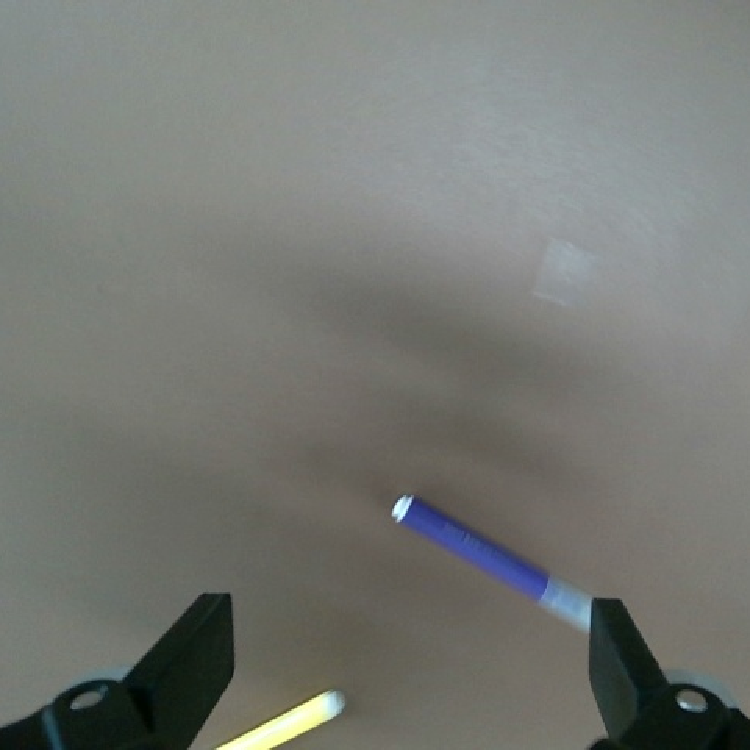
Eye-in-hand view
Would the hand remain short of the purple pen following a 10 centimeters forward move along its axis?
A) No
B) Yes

B) Yes

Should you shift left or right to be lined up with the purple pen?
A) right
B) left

A) right

